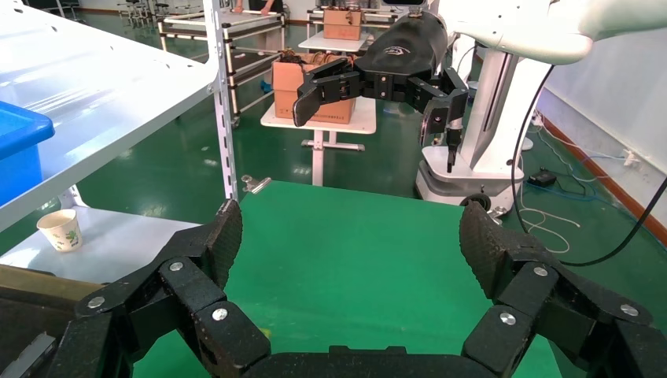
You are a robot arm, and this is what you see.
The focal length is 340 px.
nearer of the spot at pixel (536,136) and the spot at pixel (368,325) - the spot at pixel (368,325)
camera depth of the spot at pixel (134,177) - 88.0 inches
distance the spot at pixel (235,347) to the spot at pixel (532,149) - 134.4 inches
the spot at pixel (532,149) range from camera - 117.2 inches
